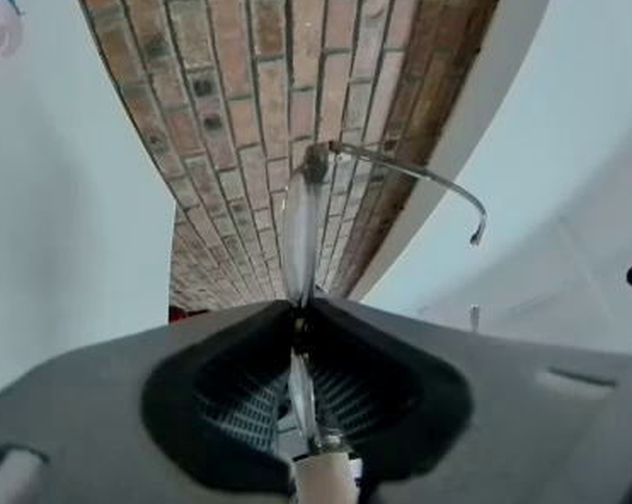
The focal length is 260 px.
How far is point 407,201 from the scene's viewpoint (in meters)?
0.857

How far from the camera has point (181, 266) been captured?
0.927 metres

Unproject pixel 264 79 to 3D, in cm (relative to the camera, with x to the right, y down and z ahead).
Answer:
(-8.7, -29.1, 36.4)

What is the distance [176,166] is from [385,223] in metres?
0.831

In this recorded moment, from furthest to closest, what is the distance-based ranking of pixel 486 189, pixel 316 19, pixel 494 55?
pixel 486 189, pixel 494 55, pixel 316 19

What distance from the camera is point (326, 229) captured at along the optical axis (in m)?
0.963

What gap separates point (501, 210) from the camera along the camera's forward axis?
87.9 cm

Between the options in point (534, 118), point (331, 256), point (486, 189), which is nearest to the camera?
point (534, 118)

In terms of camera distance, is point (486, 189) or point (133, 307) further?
point (486, 189)

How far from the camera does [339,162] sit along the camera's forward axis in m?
0.632

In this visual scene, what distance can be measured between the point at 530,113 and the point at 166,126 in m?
0.748

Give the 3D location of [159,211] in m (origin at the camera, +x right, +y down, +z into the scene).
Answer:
(-0.334, -0.072, 0.491)

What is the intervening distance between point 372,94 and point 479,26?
0.912ft

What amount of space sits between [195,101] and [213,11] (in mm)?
161

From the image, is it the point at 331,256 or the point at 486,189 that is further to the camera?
the point at 331,256

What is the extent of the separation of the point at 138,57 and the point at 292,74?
0.843ft

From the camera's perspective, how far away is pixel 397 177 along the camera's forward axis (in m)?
0.769

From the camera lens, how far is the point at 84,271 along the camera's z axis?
262 mm

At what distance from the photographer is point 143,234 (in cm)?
42.6

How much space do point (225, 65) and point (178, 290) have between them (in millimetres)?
1069

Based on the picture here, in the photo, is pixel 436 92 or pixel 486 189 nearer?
pixel 436 92

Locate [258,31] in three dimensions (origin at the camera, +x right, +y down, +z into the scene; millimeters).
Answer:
(-87, -325, 285)

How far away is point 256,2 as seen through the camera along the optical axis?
0.801ft
